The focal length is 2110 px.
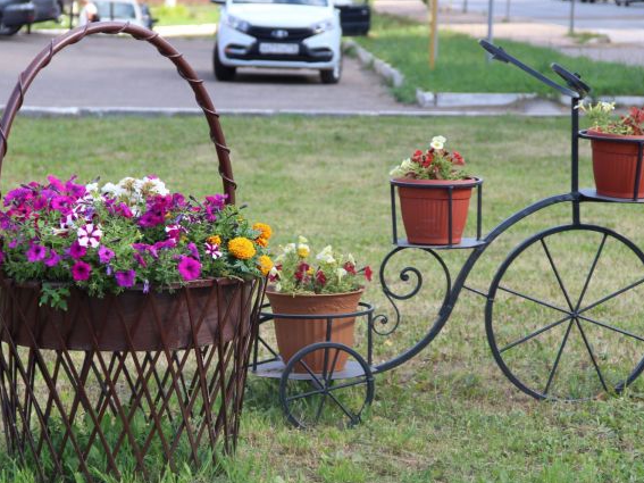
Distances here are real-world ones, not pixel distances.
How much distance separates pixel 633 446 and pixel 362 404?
3.78ft

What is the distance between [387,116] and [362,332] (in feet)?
41.4

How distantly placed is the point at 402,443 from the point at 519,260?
507 centimetres

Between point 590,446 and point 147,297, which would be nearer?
point 147,297

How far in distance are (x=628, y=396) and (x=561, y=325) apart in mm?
1896

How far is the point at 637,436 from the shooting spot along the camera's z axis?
7.26 meters

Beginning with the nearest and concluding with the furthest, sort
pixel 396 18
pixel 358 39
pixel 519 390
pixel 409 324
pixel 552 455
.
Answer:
1. pixel 552 455
2. pixel 519 390
3. pixel 409 324
4. pixel 358 39
5. pixel 396 18

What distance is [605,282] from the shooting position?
11.2 meters

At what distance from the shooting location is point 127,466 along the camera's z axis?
20.8 ft

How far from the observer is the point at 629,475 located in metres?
6.66

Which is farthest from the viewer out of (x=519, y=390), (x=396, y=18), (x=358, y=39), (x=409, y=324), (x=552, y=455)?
(x=396, y=18)

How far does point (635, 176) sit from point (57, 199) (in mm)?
2347

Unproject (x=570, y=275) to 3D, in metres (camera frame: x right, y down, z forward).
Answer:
(1.36, 0.19, 11.55)

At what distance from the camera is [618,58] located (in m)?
34.9

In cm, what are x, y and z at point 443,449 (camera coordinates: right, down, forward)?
(41, 70, 709)

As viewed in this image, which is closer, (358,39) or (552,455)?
(552,455)

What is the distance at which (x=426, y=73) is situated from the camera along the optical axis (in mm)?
28058

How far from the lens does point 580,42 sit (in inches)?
1709

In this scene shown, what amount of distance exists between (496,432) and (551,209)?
7.46m

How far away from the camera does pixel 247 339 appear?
6.62 meters

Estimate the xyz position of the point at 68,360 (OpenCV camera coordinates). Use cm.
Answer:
(-70, 33, 585)

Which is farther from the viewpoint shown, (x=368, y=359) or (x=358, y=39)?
(x=358, y=39)

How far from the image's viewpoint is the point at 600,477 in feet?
21.8
